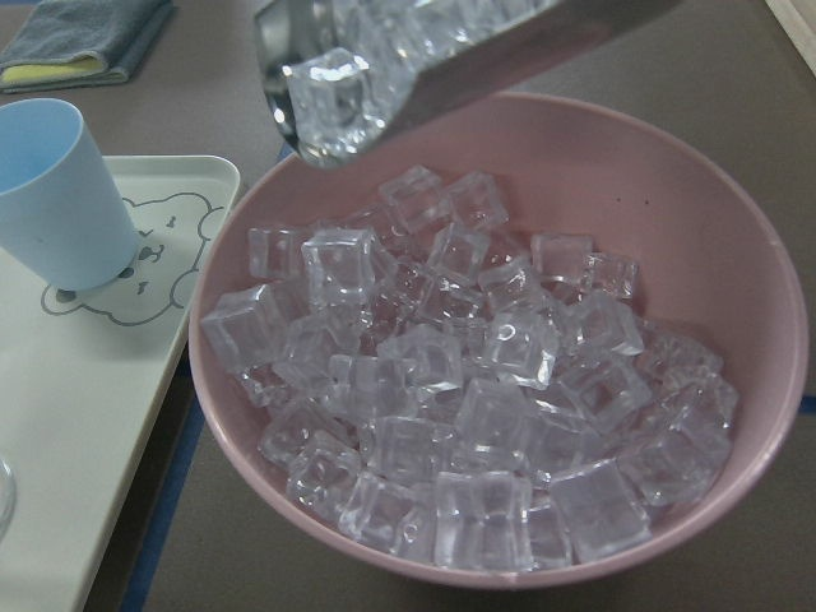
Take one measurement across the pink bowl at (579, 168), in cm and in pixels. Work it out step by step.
True span: about 19.1 cm
Opposite edges: (217, 438), (789, 261)
Apparent span = sqrt((789 - 217)^2 + (438 - 261)^2) = 599 px
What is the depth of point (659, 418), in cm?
20.6
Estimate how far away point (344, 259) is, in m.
0.232
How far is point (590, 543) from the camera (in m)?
0.163
